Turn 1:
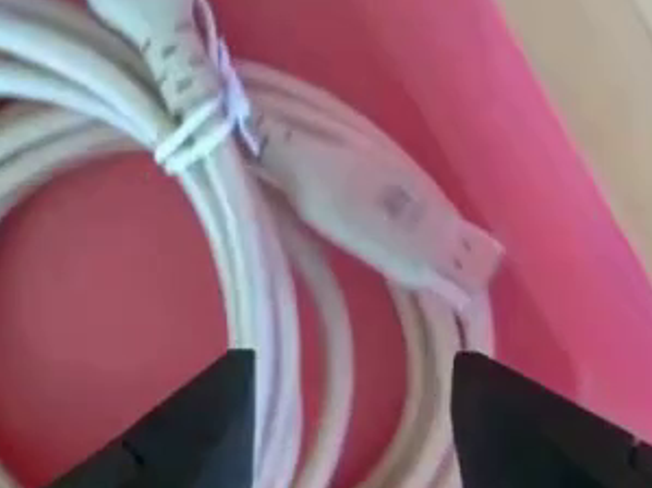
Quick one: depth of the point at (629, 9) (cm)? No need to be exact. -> 16 centimeters
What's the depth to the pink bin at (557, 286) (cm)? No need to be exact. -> 17 centimeters
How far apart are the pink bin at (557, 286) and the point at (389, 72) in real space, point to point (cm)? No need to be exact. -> 6 centimeters
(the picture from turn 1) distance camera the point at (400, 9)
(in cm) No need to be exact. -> 16 centimeters
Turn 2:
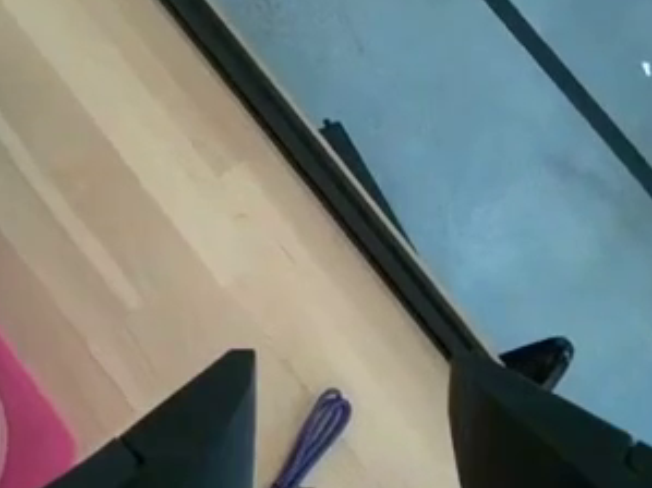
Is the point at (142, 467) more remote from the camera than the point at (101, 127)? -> no
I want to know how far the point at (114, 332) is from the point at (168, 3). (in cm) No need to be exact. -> 25 centimeters
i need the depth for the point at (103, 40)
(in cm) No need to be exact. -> 50 centimeters
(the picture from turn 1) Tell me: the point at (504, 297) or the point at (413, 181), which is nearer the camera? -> the point at (413, 181)
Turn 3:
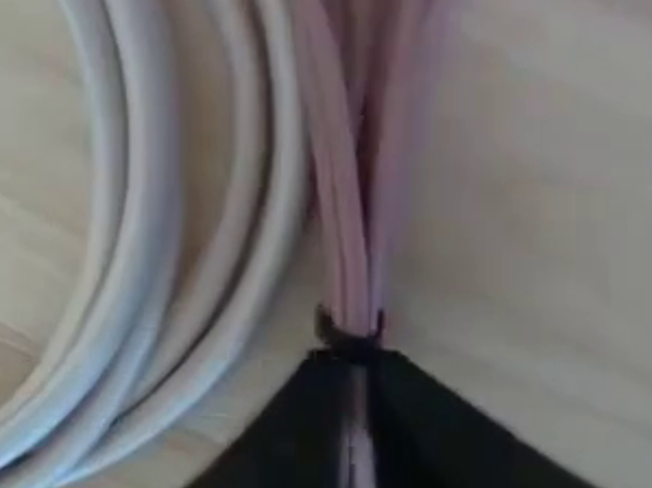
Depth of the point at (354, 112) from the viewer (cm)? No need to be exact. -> 11 centimeters
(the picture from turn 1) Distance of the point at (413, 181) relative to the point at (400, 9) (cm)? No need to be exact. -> 4 centimeters
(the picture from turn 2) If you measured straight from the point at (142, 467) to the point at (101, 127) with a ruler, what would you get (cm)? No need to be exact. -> 45 centimeters
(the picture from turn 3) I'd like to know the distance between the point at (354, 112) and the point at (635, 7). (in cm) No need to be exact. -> 4 centimeters
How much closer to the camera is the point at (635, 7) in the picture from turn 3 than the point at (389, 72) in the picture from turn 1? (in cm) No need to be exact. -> 5 centimeters
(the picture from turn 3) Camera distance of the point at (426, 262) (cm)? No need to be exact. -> 12 centimeters
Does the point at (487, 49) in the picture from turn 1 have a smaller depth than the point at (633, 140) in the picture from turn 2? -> yes
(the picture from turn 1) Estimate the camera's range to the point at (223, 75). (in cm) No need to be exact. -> 12 centimeters
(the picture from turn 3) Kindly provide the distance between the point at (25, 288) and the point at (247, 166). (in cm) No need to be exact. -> 5 centimeters
